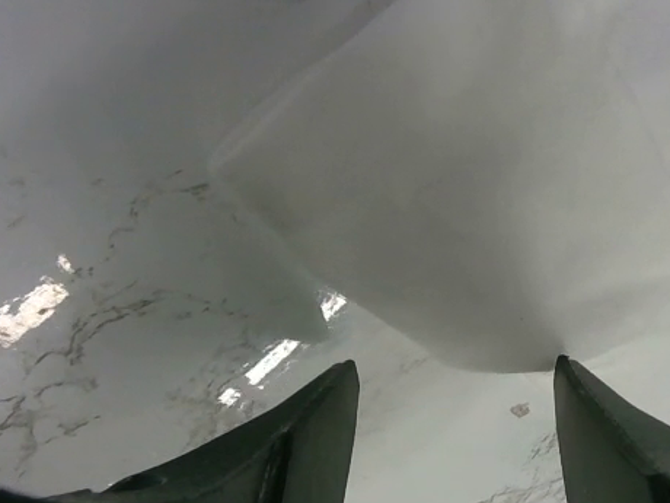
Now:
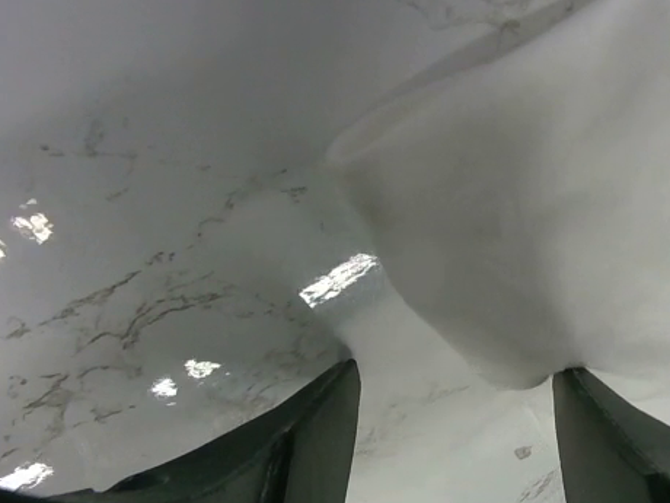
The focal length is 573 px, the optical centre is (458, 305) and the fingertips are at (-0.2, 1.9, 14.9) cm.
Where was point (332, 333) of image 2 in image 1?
[278, 320]
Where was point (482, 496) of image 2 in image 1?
[489, 458]
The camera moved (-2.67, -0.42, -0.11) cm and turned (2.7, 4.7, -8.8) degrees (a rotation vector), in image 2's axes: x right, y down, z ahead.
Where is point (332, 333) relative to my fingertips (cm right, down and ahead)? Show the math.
Match in image 1: (278, 320)
Lens distortion: small
With the camera's turn undone = (278, 320) rotated by (-2.7, -4.7, 8.8) degrees = (222, 316)
Disparity in x = 222 − 332 = -110 px
Pixels from centre = 222 − 458 = -236 px
Depth = (focal length × move right − pixels from centre × move ahead) / disparity = (573 × (-2.67) − (-236) × (-0.11)) / (-110) = (-1529.91 − 25.96) / (-110) = -1555.87 / (-110) = 14.1 cm
Right of the camera = (x − centre x) × depth / focal length = (332 − 458) × 14.1 / 573 = -3.1 cm
Down from the camera = (y − centre y) × depth / focal length = (333 − 305) × 14.1 / 573 = 0.7 cm
Offset = (right, down, depth) − fingertips = (-3.1, 0.7, 14.1) − (-0.2, 1.9, 14.9) = (-2.9, -1.2, -0.8) cm
Between the fingers? maybe
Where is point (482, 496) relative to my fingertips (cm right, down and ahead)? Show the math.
Match in image 1: (489, 458)
Lens distortion: small
With the camera's turn undone = (489, 458) rotated by (-2.7, -4.7, 8.8) degrees = (416, 487)
Disparity in x = 416 − 482 = -66 px
Pixels from centre = 416 − 458 = -42 px
Depth = (focal length × move right − pixels from centre × move ahead) / disparity = (573 × (-2.67) − (-42) × (-0.11)) / (-66) = (-1529.91 − 4.62) / (-66) = -1534.53 / (-66) = 23.3 cm
Right of the camera = (x − centre x) × depth / focal length = (482 − 458) × 23.3 / 573 = 1.0 cm
Down from the camera = (y − centre y) × depth / focal length = (496 − 305) × 23.3 / 573 = 7.8 cm
Offset = (right, down, depth) − fingertips = (1.0, 7.8, 23.3) − (-0.2, 1.9, 14.9) = (1.2, 5.9, 8.4) cm
Between the fingers? no
